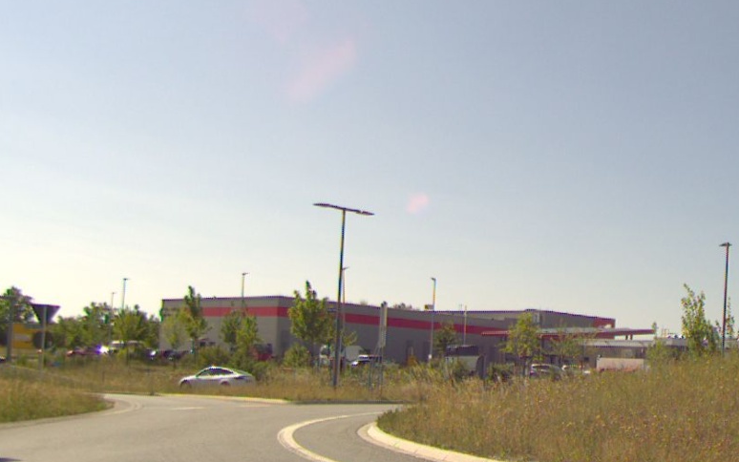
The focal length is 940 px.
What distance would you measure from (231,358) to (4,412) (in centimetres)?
4241

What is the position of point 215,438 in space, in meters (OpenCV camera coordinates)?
(-2.23, 2.96, 14.18)

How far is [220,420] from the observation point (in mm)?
17830

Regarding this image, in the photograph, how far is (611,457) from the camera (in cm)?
990

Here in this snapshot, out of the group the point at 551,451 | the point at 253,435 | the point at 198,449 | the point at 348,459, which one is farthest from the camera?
the point at 253,435

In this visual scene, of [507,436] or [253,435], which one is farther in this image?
[253,435]

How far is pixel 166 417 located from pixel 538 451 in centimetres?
922

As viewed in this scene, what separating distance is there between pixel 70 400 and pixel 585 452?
1505 cm

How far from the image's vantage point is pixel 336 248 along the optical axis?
3571 cm

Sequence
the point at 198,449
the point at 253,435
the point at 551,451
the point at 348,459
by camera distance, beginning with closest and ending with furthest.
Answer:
the point at 551,451 → the point at 348,459 → the point at 198,449 → the point at 253,435

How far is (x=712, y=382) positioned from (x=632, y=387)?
6.36 ft

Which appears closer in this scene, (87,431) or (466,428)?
(466,428)

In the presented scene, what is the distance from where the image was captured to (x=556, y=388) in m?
16.9

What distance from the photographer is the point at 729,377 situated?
1398cm

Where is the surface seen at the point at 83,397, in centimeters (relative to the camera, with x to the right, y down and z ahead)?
(-677, 391, 2370)

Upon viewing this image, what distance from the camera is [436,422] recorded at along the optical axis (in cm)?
1386

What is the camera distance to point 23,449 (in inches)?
495

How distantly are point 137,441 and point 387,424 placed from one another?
14.4 ft

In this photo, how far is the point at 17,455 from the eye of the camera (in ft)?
39.2

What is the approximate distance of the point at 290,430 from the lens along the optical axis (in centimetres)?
1555

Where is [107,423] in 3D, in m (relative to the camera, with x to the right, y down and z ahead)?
(-4.43, 3.21, 16.85)

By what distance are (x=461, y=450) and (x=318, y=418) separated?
711cm

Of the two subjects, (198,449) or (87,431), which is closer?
(198,449)
